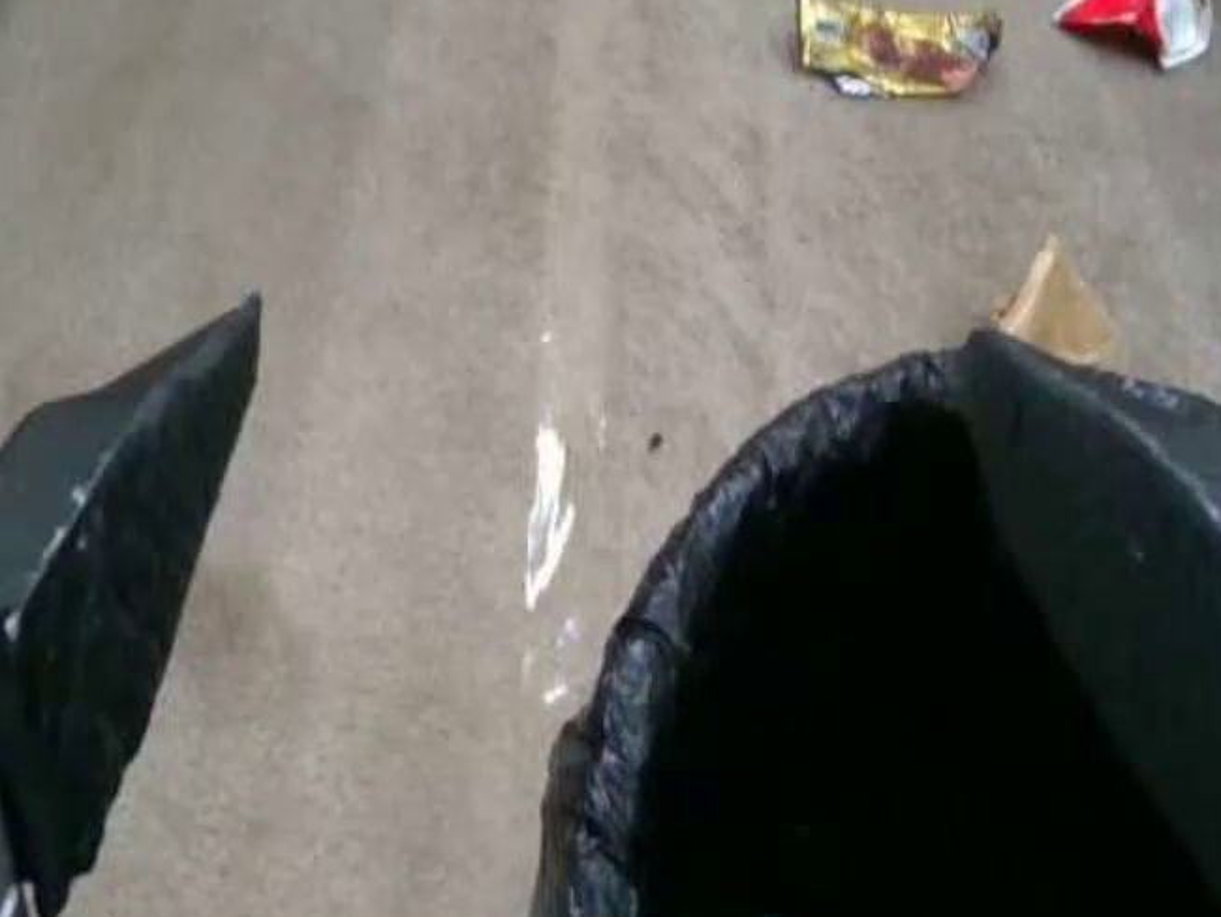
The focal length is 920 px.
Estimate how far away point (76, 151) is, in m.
0.646
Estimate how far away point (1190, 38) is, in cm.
85.5
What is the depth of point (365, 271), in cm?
62.0
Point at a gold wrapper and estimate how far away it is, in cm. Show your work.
Position in the image: (880, 53)
Opposite edges: (801, 39), (988, 60)
Span in pixels = √((988 − 801)² + (60 − 39)²) = 188 px
True span ≈ 16.5 cm
Distance = focal length × true span ÷ span in pixels = 920 × 16.5 ÷ 188 = 80.7 cm
